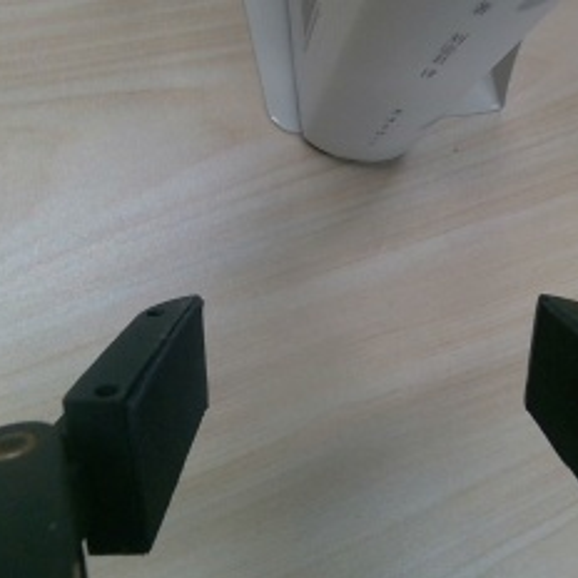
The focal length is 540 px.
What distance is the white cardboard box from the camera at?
0.137 metres.

